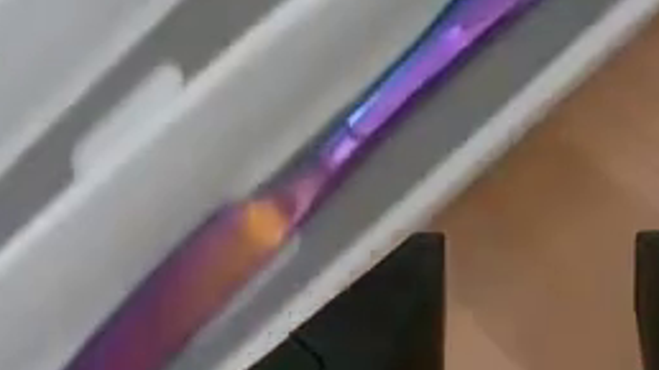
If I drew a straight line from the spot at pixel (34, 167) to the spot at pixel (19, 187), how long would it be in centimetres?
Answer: 0.8 cm
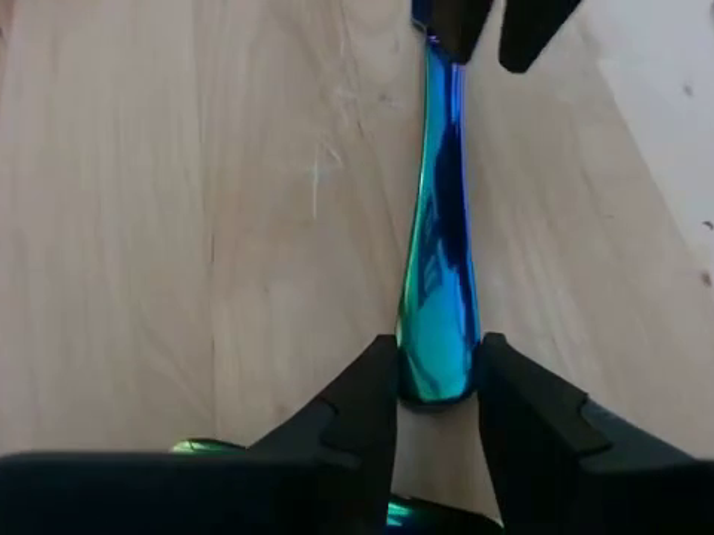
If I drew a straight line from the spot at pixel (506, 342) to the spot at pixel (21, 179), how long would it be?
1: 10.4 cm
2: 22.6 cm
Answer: 1
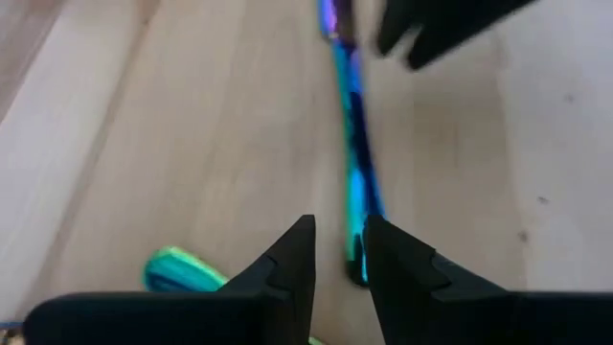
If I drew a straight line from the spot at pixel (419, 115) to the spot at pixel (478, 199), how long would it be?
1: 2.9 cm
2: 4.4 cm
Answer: 2
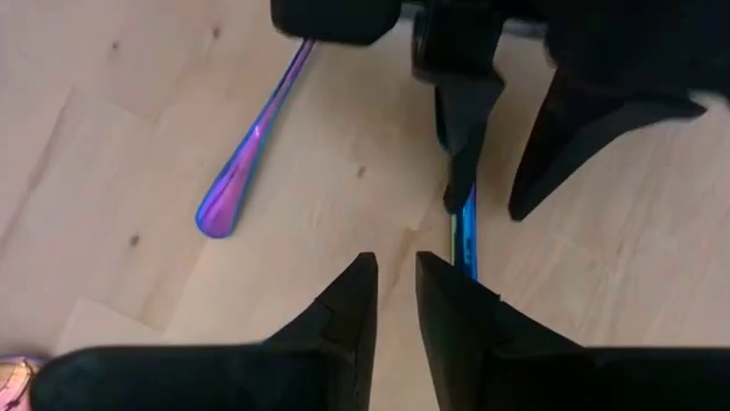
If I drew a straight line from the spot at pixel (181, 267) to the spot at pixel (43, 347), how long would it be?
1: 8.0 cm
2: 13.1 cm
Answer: 1
